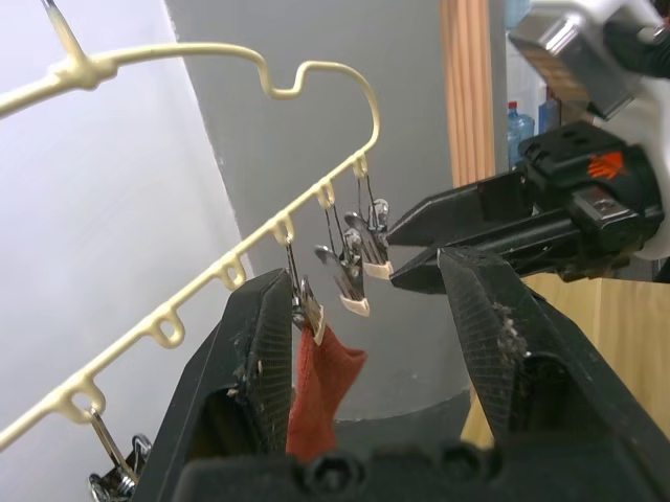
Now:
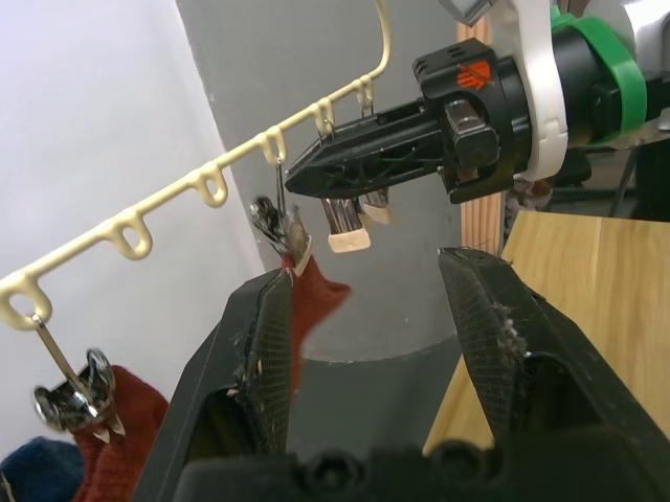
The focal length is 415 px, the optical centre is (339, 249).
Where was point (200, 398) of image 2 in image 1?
on the gripper
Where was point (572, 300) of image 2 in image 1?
hidden
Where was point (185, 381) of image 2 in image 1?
on the gripper
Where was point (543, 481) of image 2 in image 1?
on the gripper
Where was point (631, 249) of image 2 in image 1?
[633, 312]
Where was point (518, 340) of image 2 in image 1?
on the gripper
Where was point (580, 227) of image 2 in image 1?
[581, 289]
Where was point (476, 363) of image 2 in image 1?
on the gripper
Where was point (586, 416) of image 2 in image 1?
on the gripper
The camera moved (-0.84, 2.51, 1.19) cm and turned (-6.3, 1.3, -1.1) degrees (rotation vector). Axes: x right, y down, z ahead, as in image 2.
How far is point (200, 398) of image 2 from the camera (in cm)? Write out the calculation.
Same point in image 1: it moves with the camera, so can't triangulate
Depth: about 6.2 cm
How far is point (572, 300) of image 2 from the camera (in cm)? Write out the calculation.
Same point in image 1: hidden, so can't triangulate
Depth: about 39.5 cm
